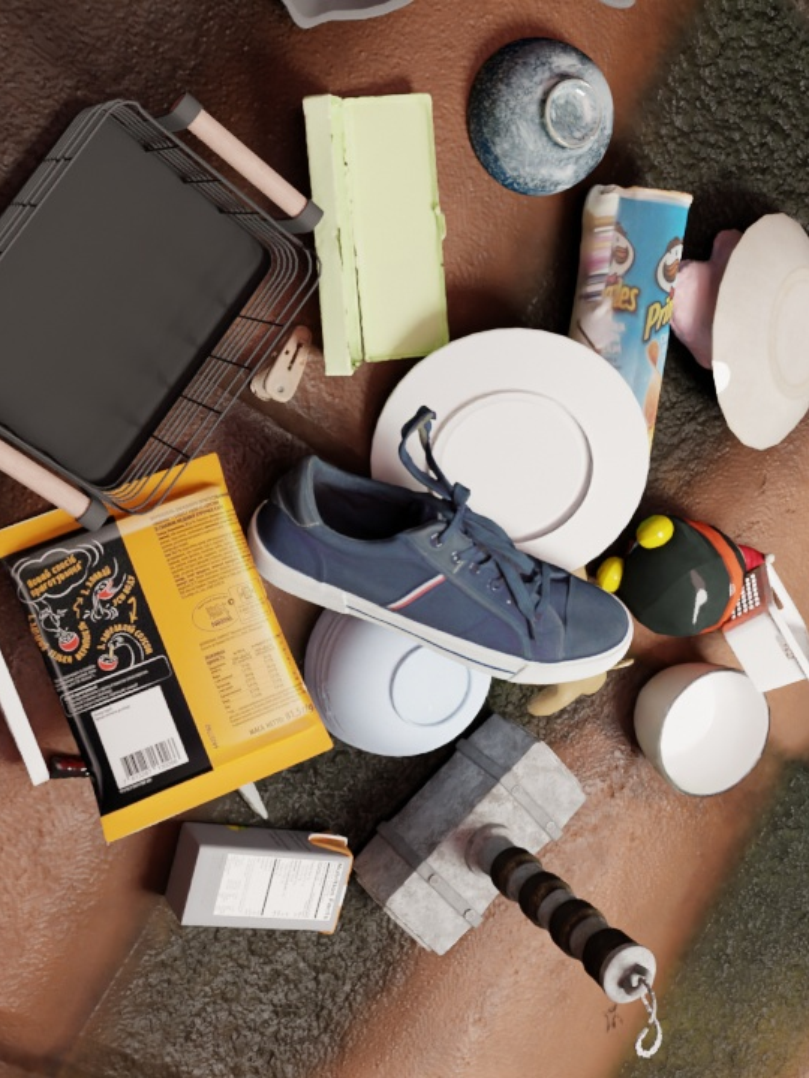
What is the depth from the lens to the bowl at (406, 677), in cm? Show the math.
Opposite edges: (307, 642), (474, 720)
True size across the view ≈ 14.0 cm
Apparent size = sqrt((474 - 307)^2 + (720 - 642)^2) = 184 px
Focal length ≈ 1370 px
Depth = focal length * true size / apparent size = 1370 * 14.0 / 184 = 104.2 cm
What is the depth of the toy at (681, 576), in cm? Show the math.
Opposite edges: (597, 578), (765, 578)
True size across the view ≈ 13.8 cm
Apparent size = 765 - 597 = 168 px
Depth = focal length * true size / apparent size = 1370 * 13.8 / 168 = 112.5 cm
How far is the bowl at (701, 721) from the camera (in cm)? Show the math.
Opposite edges: (633, 727), (768, 727)
True size across the view ≈ 11.6 cm
Apparent size = 768 - 633 = 135 px
Depth = focal length * true size / apparent size = 1370 * 11.6 / 135 = 117.7 cm
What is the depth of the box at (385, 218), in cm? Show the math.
Opposite edges: (368, 95), (389, 361)
True size across the view ≈ 18.7 cm
Apparent size = sqrt((389 - 368)^2 + (361 - 95)^2) = 267 px
Depth = focal length * true size / apparent size = 1370 * 18.7 / 267 = 96.0 cm
